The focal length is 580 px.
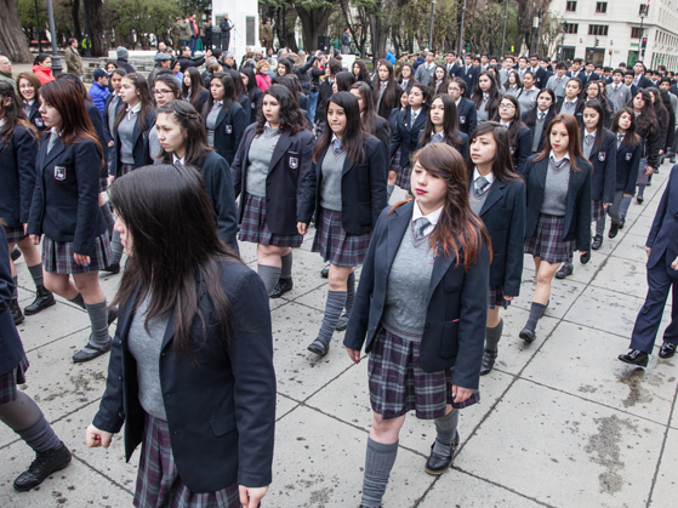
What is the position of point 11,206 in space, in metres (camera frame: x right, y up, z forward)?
(-2.73, 0.39, 4.87)

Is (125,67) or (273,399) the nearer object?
(273,399)

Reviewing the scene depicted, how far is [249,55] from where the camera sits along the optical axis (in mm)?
14362

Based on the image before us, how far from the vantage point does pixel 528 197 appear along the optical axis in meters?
4.99

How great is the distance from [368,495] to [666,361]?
10.4ft

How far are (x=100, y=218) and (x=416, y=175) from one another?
266 cm

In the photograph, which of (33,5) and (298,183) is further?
(33,5)

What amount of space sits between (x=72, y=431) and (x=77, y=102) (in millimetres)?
2240

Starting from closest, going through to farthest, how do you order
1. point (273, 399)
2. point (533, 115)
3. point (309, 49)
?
point (273, 399), point (533, 115), point (309, 49)

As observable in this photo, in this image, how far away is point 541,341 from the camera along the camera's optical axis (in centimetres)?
504

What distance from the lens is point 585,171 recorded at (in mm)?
4734

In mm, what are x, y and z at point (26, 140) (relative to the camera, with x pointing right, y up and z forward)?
(-2488, 907, 4647)

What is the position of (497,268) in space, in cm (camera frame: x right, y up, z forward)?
(111, -10, 404)

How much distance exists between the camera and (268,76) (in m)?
12.2

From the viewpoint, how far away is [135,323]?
1976 mm

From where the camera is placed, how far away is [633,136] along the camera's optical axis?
24.2 feet

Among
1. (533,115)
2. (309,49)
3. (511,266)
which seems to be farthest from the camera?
(309,49)

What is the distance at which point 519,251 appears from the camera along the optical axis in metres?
3.94

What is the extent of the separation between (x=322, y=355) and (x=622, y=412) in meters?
2.22

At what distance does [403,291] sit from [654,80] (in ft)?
53.9

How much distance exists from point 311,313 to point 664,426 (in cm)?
297

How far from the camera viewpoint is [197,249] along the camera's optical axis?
1.87m

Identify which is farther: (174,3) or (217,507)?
(174,3)
